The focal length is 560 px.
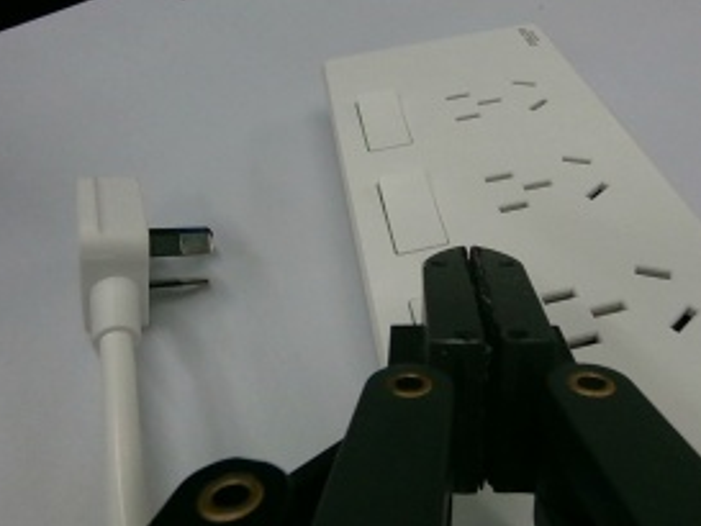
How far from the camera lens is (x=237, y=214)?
0.197 meters

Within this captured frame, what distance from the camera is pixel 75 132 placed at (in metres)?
0.251

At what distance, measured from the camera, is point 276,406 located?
144 millimetres

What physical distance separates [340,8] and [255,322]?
20.4 centimetres

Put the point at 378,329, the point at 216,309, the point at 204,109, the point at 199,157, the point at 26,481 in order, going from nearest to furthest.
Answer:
the point at 378,329 → the point at 26,481 → the point at 216,309 → the point at 199,157 → the point at 204,109

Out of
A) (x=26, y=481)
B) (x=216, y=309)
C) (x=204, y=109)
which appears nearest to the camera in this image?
(x=26, y=481)

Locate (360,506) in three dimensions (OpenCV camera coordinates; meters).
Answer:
(0.001, 0.022, 0.050)

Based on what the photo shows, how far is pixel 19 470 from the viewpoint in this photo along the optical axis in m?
0.146

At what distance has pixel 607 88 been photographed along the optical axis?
21.4cm

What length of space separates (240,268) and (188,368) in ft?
0.120

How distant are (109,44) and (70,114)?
6.5 cm

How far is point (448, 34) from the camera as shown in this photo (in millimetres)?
262

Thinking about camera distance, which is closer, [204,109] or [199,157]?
[199,157]

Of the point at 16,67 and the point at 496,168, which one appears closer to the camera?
the point at 496,168

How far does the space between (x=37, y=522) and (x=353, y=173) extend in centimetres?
11.4

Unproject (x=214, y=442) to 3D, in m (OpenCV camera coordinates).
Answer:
(-0.032, 0.044, 0.141)

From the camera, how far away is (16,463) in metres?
0.147

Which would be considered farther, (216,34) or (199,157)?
(216,34)

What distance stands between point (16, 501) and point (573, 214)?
150 millimetres

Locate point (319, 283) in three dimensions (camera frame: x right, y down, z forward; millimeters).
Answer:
(-9, 6, 170)

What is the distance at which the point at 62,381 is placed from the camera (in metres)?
0.162

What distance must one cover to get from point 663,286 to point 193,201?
6.13 inches

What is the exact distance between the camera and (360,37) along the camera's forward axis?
273mm
